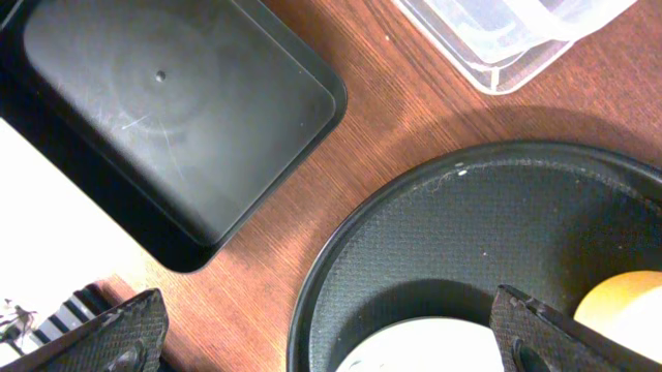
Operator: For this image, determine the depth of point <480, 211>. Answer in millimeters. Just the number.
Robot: 266
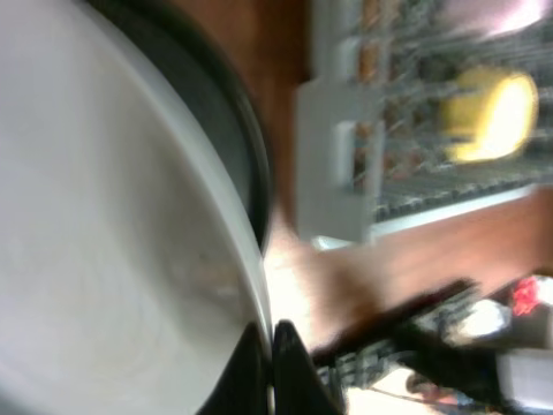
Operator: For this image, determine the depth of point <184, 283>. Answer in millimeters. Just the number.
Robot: 122
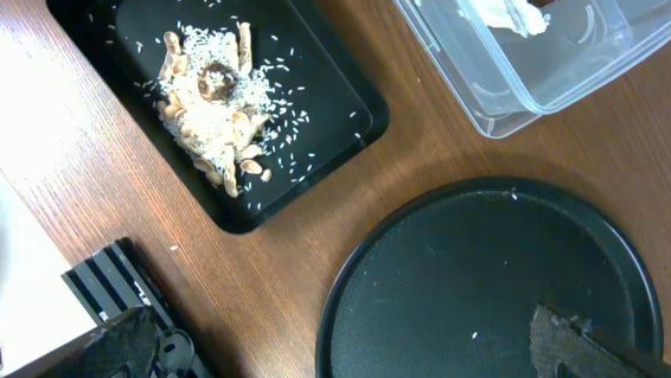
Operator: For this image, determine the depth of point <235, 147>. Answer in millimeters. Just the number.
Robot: 375
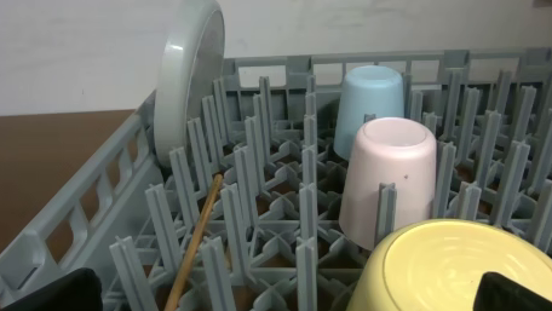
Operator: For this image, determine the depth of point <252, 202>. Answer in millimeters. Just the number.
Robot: 336
